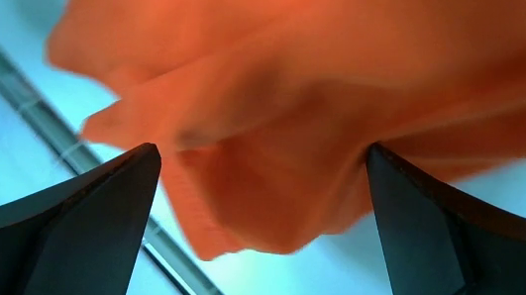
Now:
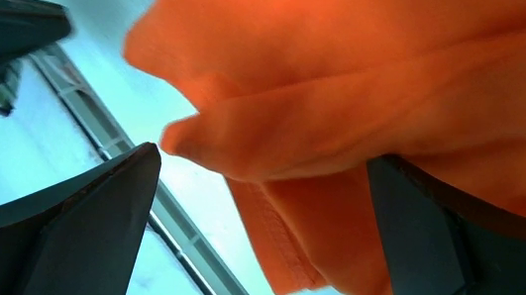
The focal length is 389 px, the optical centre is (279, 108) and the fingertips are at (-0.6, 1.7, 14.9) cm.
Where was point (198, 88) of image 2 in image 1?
[114, 79]
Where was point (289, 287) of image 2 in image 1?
[211, 251]
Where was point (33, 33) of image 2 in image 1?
out of view
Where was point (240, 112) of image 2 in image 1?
[145, 95]
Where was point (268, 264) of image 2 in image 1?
[189, 233]
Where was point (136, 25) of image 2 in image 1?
[54, 29]
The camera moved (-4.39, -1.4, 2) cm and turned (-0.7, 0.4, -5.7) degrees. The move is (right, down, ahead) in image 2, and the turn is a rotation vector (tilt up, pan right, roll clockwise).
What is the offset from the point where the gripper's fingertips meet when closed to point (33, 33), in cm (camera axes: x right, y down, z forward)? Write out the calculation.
Same point in image 1: out of view, so can't triangulate
Depth by eye ≈ 13.0 cm
Right of the camera = (x − centre x) × depth ÷ focal length = (33 − 279) × 13.0 ÷ 389 = -8.2 cm
Down from the camera = (y − centre y) × depth ÷ focal length = (33 − 108) × 13.0 ÷ 389 = -2.5 cm
From the fingertips = (right, down, depth) − fingertips = (-8.2, -2.5, 13.0) − (-0.6, 1.7, 14.9) = (-7.6, -4.2, -1.9) cm
Between the fingers? no
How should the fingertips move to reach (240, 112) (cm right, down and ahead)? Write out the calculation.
Same point in image 1: (145, 95)
Lens distortion: small
Corrected for the turn = (145, 95) rotated by (0.7, -0.4, 5.7) degrees = (144, 77)
Parallax in x = 144 − 240 = -96 px
Pixels from centre = 144 − 279 = -135 px
Depth = (focal length × move right − pixels from centre × move ahead) ÷ parallax = (389 × (-4.39) − (-135) × 2) ÷ (-96) = (-1707.71 − (-270)) ÷ (-96) = -1437.71 ÷ (-96) = 15.0 cm
Right of the camera = (x − centre x) × depth ÷ focal length = (240 − 279) × 15.0 ÷ 389 = -1.5 cm
Down from the camera = (y − centre y) × depth ÷ focal length = (112 − 108) × 15.0 ÷ 389 = 0.2 cm
From the fingertips = (right, down, depth) − fingertips = (-1.5, 0.2, 15.0) − (-0.6, 1.7, 14.9) = (-0.9, -1.5, 0.1) cm
Between the fingers? maybe
